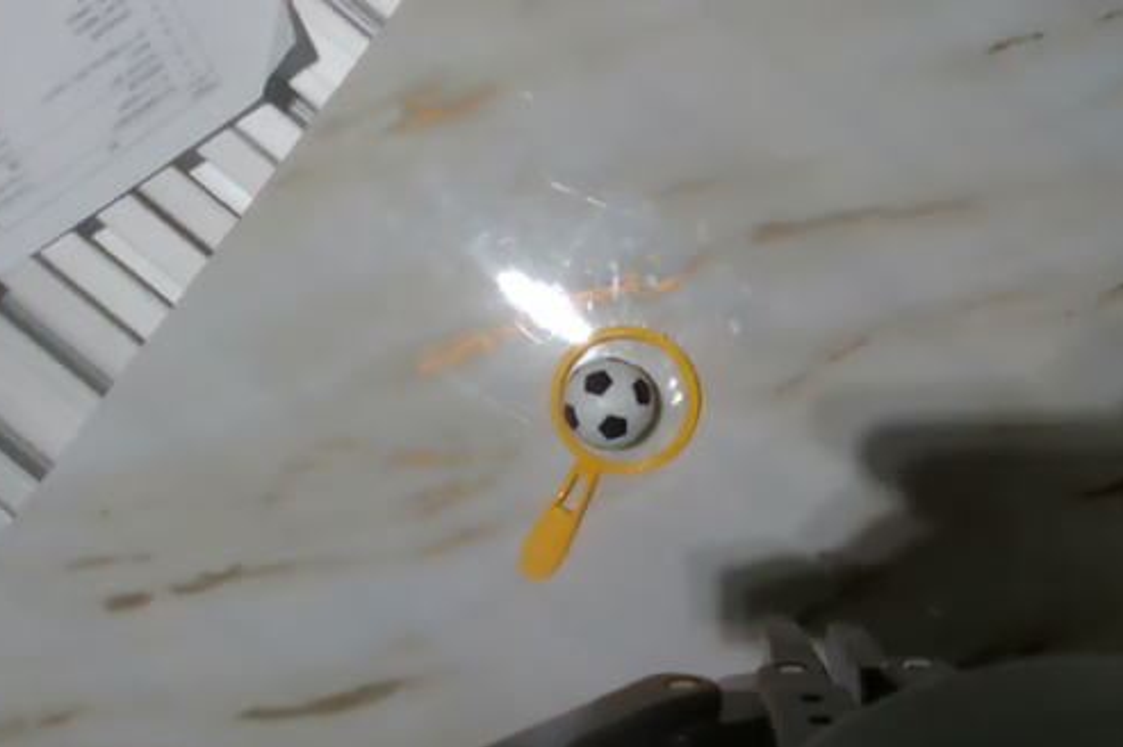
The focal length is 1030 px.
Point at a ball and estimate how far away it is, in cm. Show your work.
Pixel: (618, 401)
Edges: (568, 374), (649, 432)
Size in the image = √((649 - 568)² + (432 - 374)²) = 100 px
Physical size ≈ 3.8 cm
Depth = focal length · physical size / size in the image = 1030 · 3.8 / 100 = 39.1 cm
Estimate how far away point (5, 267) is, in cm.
42.4
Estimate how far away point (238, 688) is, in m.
0.43
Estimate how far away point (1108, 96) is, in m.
0.40
